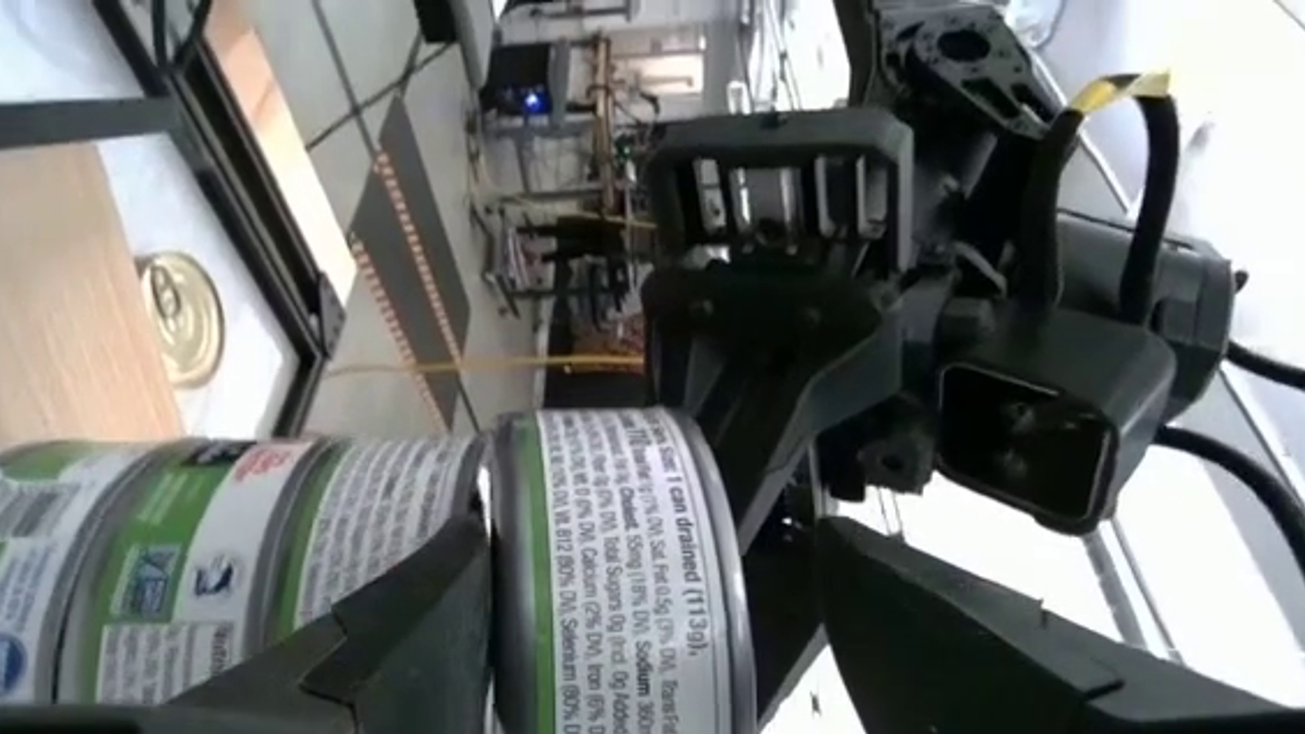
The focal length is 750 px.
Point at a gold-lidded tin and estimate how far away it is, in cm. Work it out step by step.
Position in the image: (181, 299)
Endpoints: (166, 254), (207, 379)
Size in pixels = √((207 - 166)² + (379 - 254)²) = 132 px
Physical size ≈ 8.2 cm
Depth = focal length × physical size / size in pixels = 750 × 8.2 / 132 = 46.6 cm
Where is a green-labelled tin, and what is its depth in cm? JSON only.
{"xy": [177, 582], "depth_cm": 12.7}
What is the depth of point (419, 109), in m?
3.67
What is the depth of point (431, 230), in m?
3.84
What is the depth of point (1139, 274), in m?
0.21
